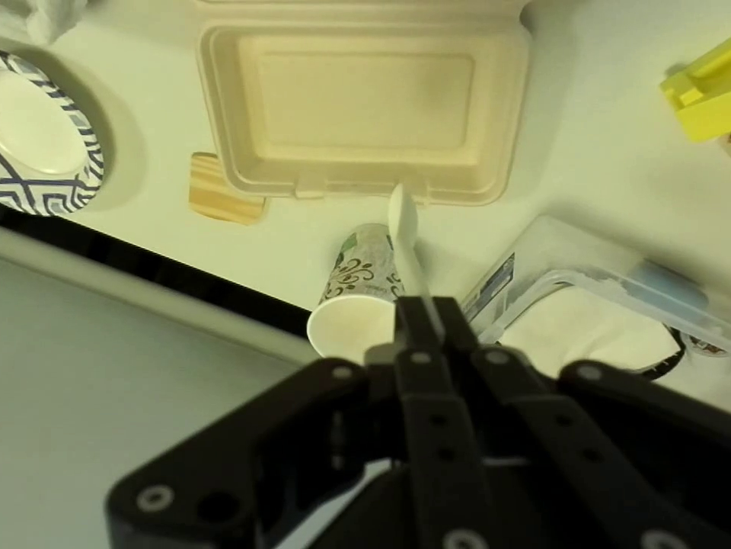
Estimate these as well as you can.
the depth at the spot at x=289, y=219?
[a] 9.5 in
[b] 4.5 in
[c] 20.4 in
[c] 20.4 in
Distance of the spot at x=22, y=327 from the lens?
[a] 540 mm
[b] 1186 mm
[a] 540 mm
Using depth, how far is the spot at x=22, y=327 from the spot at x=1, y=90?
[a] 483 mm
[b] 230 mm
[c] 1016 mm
[b] 230 mm
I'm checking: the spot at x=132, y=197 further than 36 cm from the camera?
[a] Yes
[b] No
[a] Yes
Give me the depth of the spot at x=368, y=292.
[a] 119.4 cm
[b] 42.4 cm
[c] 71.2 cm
[b] 42.4 cm
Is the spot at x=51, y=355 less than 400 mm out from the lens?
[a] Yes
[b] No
[b] No
